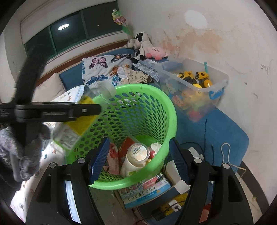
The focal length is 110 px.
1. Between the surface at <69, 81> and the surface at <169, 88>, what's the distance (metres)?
1.151
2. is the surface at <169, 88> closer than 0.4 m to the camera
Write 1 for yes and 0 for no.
0
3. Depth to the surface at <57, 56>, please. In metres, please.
1.295
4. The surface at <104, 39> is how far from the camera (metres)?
1.512
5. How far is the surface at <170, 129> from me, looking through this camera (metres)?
0.166
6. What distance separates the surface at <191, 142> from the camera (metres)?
0.481
